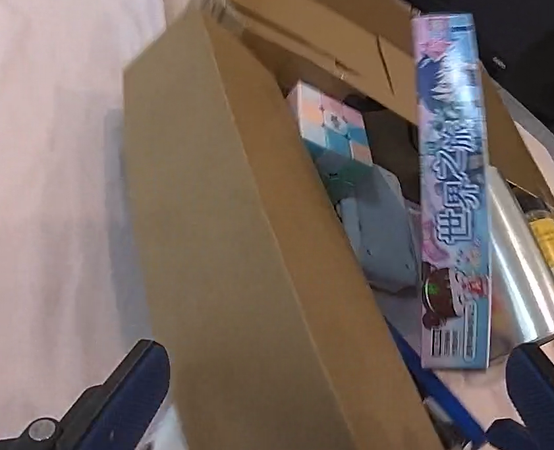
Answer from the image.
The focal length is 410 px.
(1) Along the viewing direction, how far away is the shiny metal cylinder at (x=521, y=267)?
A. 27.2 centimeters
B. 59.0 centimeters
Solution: A
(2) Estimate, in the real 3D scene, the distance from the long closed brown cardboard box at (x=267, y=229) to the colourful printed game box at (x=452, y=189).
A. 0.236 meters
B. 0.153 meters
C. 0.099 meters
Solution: C
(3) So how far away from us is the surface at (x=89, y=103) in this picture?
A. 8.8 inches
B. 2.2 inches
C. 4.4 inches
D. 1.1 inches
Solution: A
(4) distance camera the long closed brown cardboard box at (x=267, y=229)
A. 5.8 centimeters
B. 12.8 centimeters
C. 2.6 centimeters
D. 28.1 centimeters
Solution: B
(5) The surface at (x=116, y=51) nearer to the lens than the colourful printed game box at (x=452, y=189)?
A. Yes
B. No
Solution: B
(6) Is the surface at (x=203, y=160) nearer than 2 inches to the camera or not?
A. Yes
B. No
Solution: B
